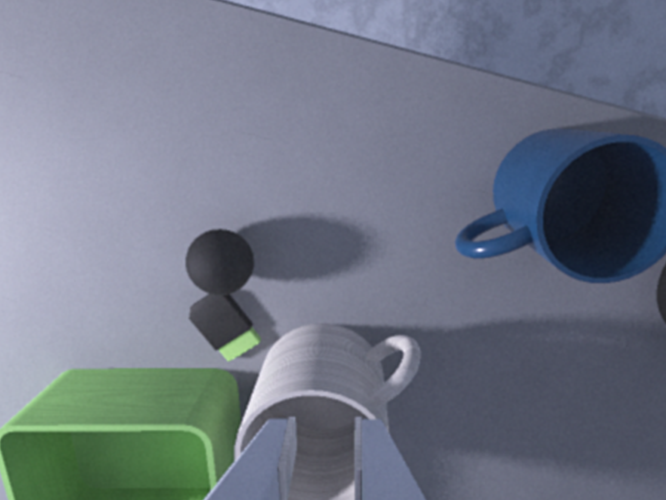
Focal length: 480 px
Depth-wise, of the spot at pixel column 577, row 46 and the plug at column 224, row 325, the nearer is the plug at column 224, row 325.
The distance between the camera and the spot at pixel column 338, row 347 comes out to three hundred fifteen millimetres.
The depth of the mug at column 324, row 419 is three hundred sixty-four millimetres.
In this image, the depth of the ball at column 220, row 261 is roughly two hundred ninety-four millimetres.
A string stretched from the plug at column 224, row 325 to the mug at column 324, row 419 would measure one hundred five millimetres.
